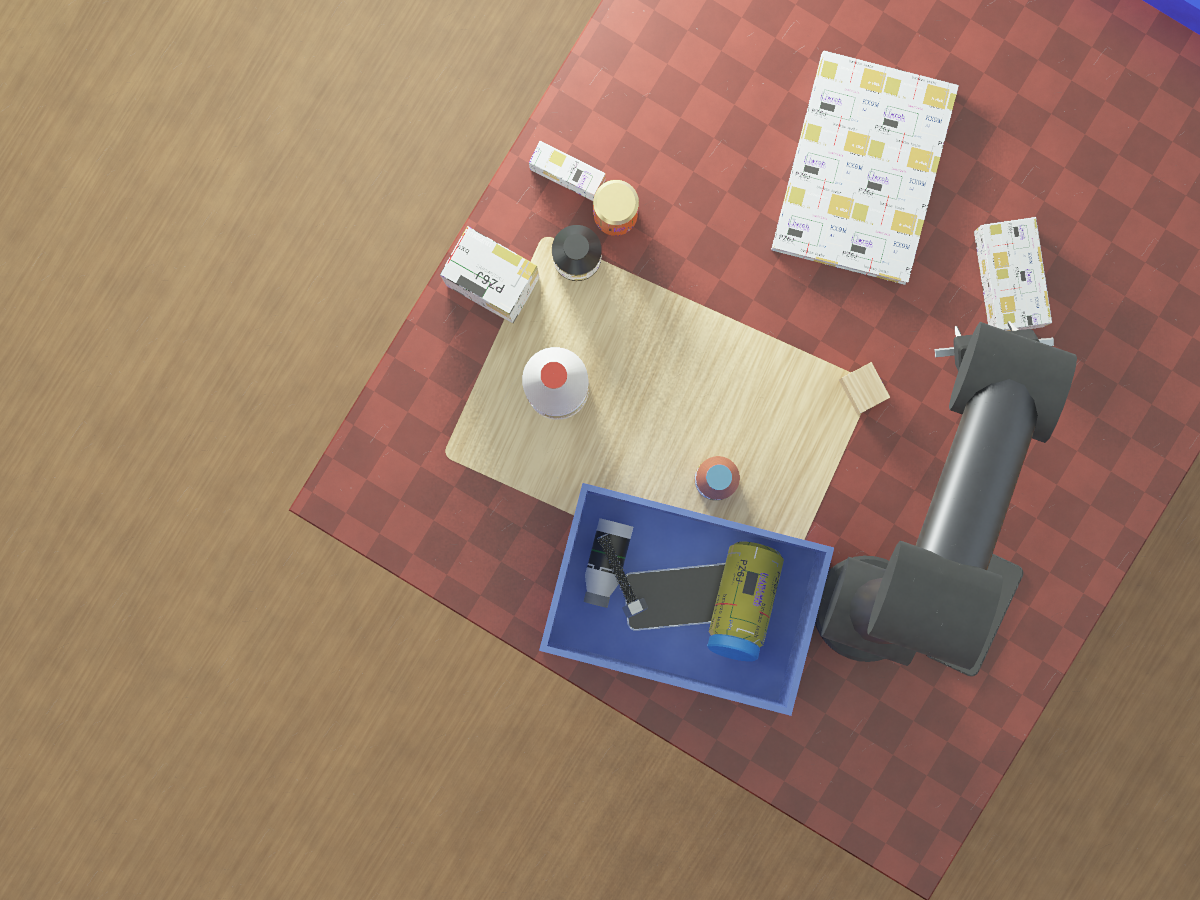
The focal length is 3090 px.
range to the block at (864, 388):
3.69 m.
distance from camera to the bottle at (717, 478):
3.62 m.
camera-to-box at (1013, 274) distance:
3.67 m.
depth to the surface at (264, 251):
4.57 m.
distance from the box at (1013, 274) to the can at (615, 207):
0.48 m.
